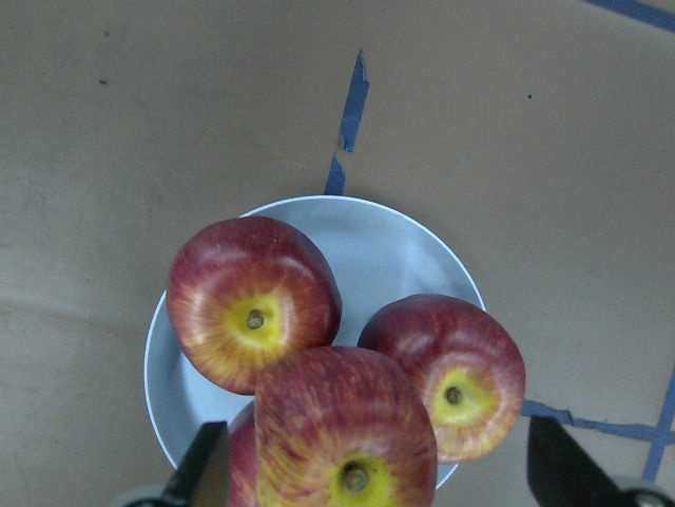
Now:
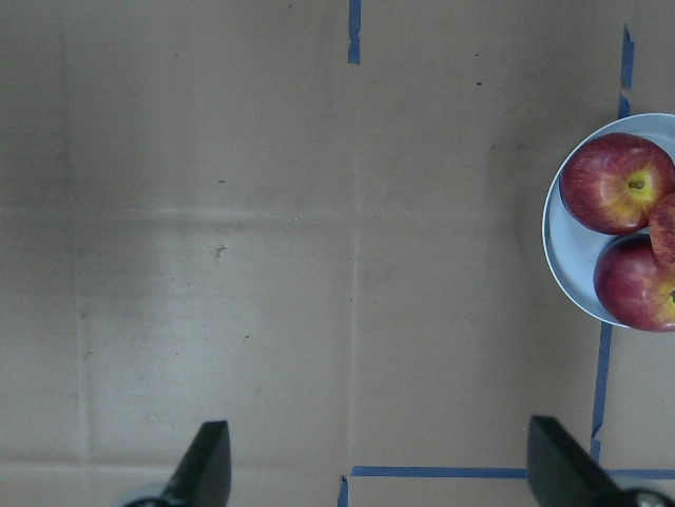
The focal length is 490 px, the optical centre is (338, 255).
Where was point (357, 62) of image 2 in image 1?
out of view
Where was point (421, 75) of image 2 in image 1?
[3, 43]
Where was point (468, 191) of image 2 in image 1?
[55, 255]
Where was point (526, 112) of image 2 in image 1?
[176, 149]
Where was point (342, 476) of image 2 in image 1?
out of view
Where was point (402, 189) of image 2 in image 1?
out of view
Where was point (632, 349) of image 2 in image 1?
out of view
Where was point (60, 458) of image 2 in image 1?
out of view
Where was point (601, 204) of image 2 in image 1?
[184, 341]
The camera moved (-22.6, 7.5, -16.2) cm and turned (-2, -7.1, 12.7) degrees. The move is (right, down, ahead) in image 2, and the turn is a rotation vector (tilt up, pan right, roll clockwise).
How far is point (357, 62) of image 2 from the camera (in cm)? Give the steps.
Match in image 1: out of view, so can't triangulate
Estimated depth ~ 41.8 cm
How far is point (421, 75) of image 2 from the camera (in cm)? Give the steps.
Match in image 1: (3, 43)
Lens distortion: small
With the camera's turn undone = (3, 43) rotated by (2, 7.1, -12.7) degrees = (45, 108)
Shift in x = 45 - 421 = -376 px
Pixels from centre = 45 - 338 = -293 px
Depth = (focal length * move right - pixels from centre * move ahead) / shift = (490 * (-22.6) - (-293) * (-16.2)) / (-376) = (-11074 - 4746.6) / (-376) = -15820.6 / (-376) = 42.1 cm
